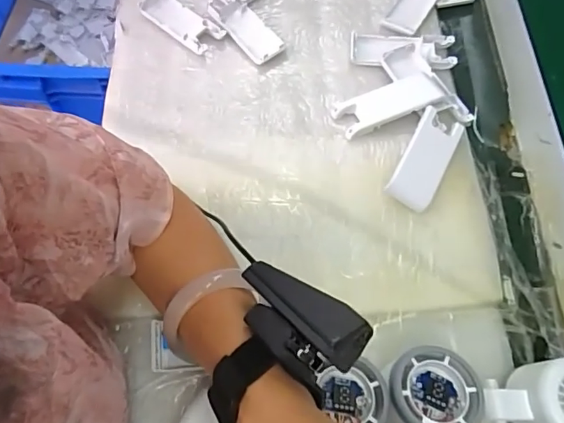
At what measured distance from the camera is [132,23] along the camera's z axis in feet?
1.729

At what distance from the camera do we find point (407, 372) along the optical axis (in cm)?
35.0

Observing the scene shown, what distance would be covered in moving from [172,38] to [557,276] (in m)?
0.430

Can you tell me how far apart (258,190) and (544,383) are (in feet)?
0.823

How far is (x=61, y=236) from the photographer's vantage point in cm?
24.6

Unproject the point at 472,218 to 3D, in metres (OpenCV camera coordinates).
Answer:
(0.161, 0.005, 0.446)

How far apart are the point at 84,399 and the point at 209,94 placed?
1.045 feet

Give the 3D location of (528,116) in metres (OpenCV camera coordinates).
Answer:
(0.239, -0.095, 0.513)

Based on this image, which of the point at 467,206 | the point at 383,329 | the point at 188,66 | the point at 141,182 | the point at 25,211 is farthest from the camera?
the point at 188,66

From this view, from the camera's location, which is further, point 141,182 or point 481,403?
point 481,403

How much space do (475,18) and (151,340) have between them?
0.479 metres

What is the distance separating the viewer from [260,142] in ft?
1.534

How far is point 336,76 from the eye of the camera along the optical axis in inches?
20.15

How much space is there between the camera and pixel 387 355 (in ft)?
1.319

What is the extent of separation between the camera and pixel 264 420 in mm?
238

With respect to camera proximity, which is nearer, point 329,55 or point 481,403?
point 481,403

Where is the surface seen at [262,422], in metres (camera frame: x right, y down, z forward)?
(-0.011, 0.099, 0.238)

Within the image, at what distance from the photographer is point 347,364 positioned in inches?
10.27

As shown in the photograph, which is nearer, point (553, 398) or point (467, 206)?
point (553, 398)

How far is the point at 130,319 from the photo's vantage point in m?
0.391

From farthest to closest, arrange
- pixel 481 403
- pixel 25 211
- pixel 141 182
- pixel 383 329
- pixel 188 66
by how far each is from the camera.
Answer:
pixel 188 66 → pixel 383 329 → pixel 481 403 → pixel 141 182 → pixel 25 211

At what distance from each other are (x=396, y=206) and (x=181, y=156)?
0.200 metres

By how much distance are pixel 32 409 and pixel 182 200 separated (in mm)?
168
